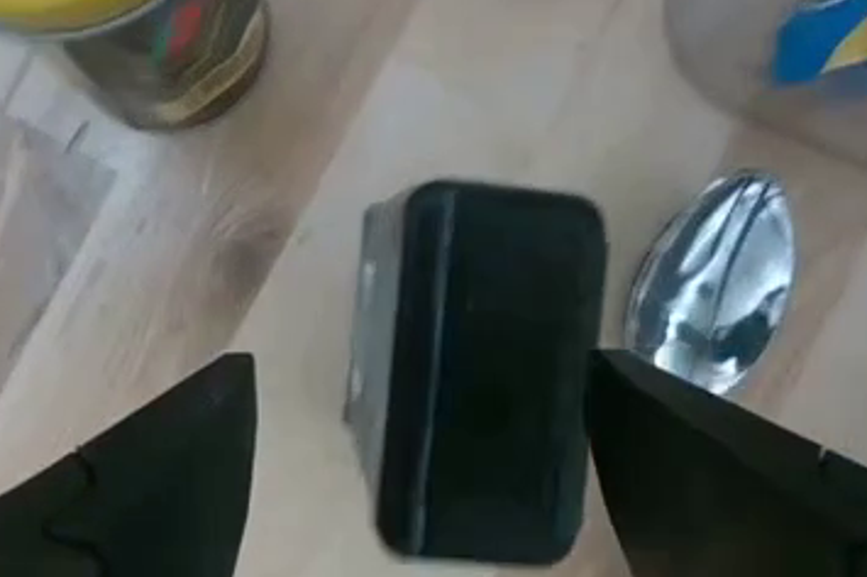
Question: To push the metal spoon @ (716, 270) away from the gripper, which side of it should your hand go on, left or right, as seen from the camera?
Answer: left

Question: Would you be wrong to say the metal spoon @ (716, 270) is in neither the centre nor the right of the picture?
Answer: yes

